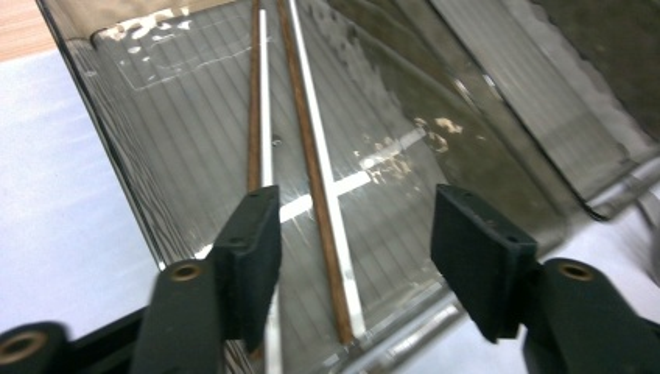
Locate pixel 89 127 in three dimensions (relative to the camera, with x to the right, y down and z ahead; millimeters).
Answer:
(-147, -37, 205)

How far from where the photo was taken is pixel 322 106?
23.5 cm

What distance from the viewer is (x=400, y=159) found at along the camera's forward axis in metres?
0.230

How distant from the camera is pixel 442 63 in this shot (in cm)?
18.5

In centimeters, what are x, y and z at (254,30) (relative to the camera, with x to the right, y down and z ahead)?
(-5.5, -11.5, 24.7)

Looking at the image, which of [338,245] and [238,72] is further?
[238,72]

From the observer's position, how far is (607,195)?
9.80 inches

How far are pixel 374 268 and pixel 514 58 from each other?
0.216 metres

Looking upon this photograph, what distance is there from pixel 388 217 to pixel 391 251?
0.071 ft

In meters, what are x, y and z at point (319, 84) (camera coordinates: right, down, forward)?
(-0.007, -0.073, 0.240)

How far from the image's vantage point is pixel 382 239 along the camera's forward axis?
21.0 cm

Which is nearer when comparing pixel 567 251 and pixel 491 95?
pixel 491 95

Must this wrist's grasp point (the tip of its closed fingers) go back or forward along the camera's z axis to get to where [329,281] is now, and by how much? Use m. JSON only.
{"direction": "forward", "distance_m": 0.081}

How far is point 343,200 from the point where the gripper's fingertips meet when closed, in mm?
101

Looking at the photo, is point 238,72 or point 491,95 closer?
point 491,95

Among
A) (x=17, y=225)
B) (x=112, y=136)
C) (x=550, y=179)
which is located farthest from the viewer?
(x=17, y=225)

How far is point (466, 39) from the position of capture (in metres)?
0.278

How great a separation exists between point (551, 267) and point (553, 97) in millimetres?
260

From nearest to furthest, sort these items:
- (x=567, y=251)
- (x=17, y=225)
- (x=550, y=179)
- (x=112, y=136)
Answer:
(x=112, y=136)
(x=550, y=179)
(x=17, y=225)
(x=567, y=251)

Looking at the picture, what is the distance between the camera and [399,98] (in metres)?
0.238

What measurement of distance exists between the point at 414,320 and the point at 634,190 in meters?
0.201

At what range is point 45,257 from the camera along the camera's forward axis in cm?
17.8

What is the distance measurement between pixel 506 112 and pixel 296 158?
0.122 m

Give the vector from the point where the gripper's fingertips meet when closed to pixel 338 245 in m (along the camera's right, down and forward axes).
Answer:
(-0.004, 0.026, 0.084)

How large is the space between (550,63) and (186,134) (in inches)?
11.67

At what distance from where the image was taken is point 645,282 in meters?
0.230

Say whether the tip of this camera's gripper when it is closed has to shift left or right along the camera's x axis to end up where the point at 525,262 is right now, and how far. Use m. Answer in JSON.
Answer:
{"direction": "right", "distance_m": 0.031}
